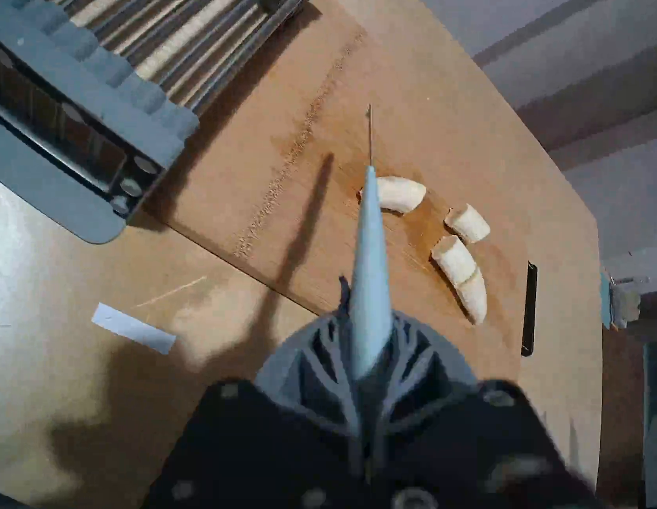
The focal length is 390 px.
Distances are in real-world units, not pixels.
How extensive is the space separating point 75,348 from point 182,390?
0.06 meters

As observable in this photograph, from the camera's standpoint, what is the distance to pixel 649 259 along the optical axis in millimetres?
2379

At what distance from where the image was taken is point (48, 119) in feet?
0.55

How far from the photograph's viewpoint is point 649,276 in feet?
8.38

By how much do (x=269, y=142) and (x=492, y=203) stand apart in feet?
0.92

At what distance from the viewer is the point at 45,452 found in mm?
174

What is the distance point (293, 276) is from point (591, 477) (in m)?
0.57

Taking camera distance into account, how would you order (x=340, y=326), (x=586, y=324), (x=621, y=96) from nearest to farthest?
(x=340, y=326) → (x=586, y=324) → (x=621, y=96)

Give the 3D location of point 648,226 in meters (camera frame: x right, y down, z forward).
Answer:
(1.780, -0.122, 1.833)

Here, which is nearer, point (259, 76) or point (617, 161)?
point (259, 76)

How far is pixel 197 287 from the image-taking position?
234 mm

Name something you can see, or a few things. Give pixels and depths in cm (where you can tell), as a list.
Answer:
- banana (461,267): 32.3 cm
- knife (368,235)

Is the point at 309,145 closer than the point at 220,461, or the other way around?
the point at 220,461

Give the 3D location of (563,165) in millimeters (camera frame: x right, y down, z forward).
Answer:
(1180, -434, 1742)

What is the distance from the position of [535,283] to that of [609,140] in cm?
165.7

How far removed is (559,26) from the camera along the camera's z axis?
51.72 inches

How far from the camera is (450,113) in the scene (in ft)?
1.44

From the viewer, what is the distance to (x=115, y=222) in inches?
8.30
